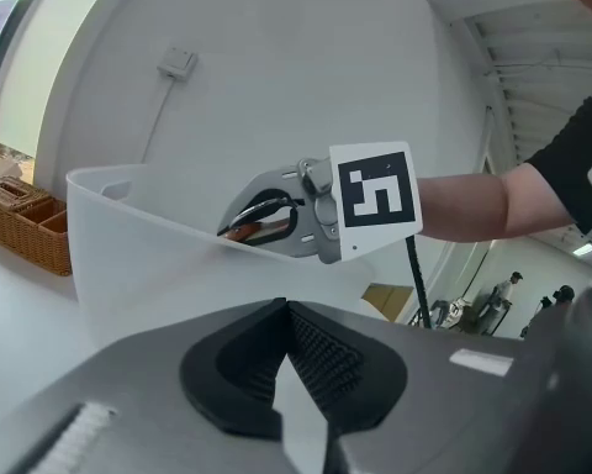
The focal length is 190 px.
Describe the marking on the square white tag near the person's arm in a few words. Black-and-white blocky fiducial marker
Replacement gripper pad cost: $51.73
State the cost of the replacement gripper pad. $51.73
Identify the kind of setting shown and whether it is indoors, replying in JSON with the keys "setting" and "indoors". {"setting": "large room with white walls", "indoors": true}
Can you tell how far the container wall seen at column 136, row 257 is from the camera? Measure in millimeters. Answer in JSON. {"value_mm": 127}
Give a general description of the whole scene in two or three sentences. A wide-angle view looks past dark gripper jaws towards a translucent white container. A person's arm reaches in from the right, with a pale gripper device at its end held over the container's rim. White walls, a brown wicker basket and a few people in the distance make up the background.
